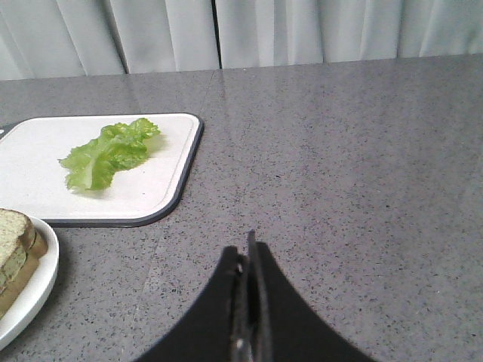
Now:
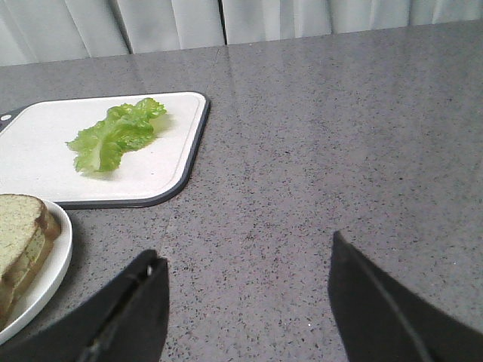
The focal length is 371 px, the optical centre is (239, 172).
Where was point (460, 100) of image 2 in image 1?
[445, 132]
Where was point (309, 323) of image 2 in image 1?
hidden
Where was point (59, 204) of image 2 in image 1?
[46, 221]
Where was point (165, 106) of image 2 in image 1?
[159, 127]
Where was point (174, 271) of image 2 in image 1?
[162, 293]
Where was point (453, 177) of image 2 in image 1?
[437, 206]
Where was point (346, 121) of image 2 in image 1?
[335, 148]
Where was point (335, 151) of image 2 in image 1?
[324, 176]
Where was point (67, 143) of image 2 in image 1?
[59, 160]
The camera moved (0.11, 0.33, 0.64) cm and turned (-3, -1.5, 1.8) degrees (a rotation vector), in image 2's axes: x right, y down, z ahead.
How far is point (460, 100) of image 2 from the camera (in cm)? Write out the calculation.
Same point in image 1: (445, 132)
Lens distortion: small
Without the rotation = (445, 132) rotated by (3, 1.5, -1.8) degrees = (458, 105)
Parallax in y = 105 - 100 = 5 px, too small to triangulate
Depth ≈ 47.3 cm
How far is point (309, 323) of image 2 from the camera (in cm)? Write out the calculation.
Same point in image 1: hidden, so can't triangulate
Depth ≈ 27.8 cm
